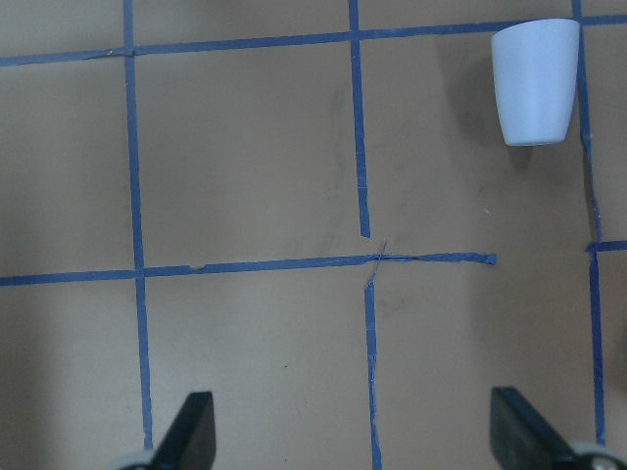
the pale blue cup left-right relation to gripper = right
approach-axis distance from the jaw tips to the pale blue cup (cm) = 27.4
